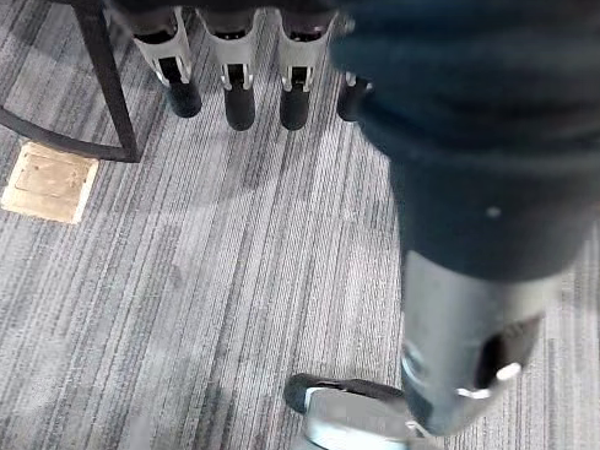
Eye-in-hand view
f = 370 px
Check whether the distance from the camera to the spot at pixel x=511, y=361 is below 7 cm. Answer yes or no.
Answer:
no
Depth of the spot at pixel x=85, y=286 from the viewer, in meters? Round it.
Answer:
0.55 m
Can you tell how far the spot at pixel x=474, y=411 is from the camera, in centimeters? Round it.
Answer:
12 cm
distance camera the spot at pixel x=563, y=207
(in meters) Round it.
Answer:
0.07 m
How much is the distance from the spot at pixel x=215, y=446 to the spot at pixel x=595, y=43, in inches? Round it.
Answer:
25 in
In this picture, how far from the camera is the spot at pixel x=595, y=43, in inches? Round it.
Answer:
2 in
